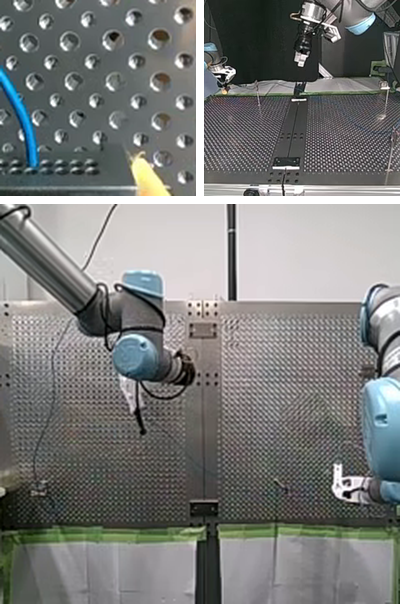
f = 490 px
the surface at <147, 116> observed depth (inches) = 9.3
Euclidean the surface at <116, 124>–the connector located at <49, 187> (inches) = 5.3
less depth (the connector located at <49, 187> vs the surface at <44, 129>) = connector located at <49, 187>
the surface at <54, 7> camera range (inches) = 8.7
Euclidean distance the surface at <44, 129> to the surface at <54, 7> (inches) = 2.5
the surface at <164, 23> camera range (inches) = 8.5
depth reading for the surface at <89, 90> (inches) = 9.3
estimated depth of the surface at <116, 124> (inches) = 9.5
